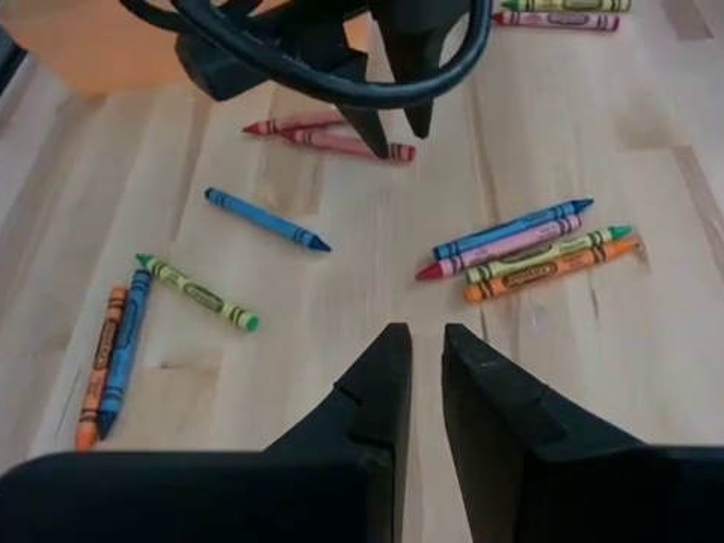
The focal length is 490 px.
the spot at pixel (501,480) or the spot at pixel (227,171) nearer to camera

the spot at pixel (501,480)

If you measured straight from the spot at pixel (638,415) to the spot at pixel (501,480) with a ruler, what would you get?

17.1 cm

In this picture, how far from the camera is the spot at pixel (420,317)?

24.6 cm

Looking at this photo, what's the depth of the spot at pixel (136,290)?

27.6 cm

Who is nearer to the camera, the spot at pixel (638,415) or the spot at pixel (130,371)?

the spot at pixel (638,415)

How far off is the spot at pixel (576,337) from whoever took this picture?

22.7 cm

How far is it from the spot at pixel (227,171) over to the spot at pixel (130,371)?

13.7 cm

